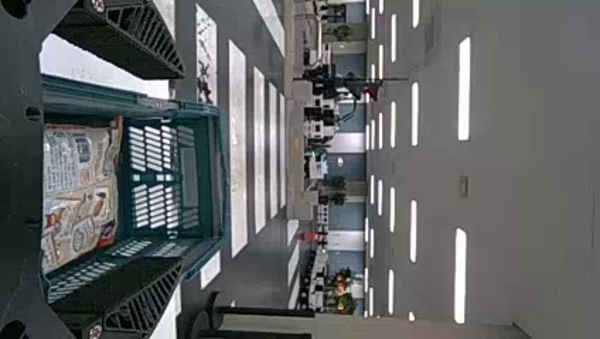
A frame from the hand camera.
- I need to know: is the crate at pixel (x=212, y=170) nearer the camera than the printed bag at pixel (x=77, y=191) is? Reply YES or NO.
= NO.
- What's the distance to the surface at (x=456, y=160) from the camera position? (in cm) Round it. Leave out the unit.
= 414
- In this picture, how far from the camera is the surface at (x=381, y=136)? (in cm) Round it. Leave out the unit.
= 1045
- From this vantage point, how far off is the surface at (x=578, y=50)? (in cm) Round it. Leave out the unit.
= 210
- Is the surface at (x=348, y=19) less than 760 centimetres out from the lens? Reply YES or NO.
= NO.
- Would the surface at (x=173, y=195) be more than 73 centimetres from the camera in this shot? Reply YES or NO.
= NO.
